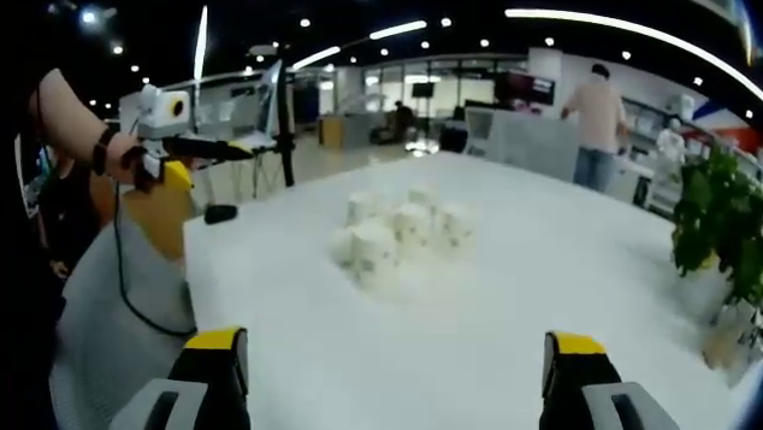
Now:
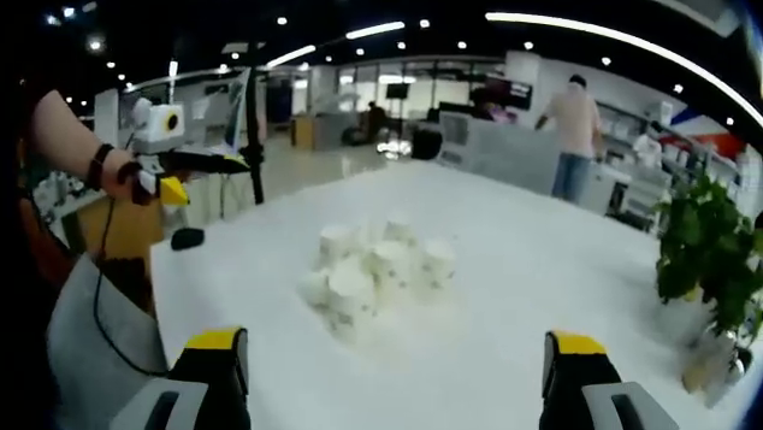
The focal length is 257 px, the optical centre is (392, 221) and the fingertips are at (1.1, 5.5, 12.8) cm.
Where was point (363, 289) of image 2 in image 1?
[386, 238]
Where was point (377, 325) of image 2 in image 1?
[398, 276]
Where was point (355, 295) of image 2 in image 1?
[378, 242]
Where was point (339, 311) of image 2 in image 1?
[363, 258]
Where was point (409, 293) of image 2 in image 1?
[430, 250]
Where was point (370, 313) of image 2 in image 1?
[391, 262]
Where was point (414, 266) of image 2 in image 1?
[435, 227]
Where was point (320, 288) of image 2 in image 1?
[347, 246]
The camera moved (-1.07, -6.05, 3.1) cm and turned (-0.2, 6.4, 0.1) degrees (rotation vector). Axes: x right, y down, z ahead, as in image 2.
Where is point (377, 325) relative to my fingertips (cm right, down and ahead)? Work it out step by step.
In image 1: (398, 276)
Lens distortion: too large to triangulate
Depth by eye ≈ 33.5 cm
Right of the camera ≈ -2.1 cm
Down from the camera ≈ 14.5 cm
Offset = (right, down, depth) - fingertips = (-2.1, 14.5, 33.5) - (1.1, 5.5, 12.8) = (-3.2, 9.0, 20.7) cm
If I closed now, would that point be between the fingertips? no
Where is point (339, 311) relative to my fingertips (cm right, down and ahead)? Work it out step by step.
In image 1: (363, 258)
Lens distortion: too large to triangulate
Depth by eye ≈ 28.6 cm
Right of the camera ≈ -6.2 cm
Down from the camera ≈ 10.6 cm
Offset = (right, down, depth) - fingertips = (-6.2, 10.6, 28.6) - (1.1, 5.5, 12.8) = (-7.3, 5.1, 15.8) cm
If I closed now, would that point be between the fingertips? no
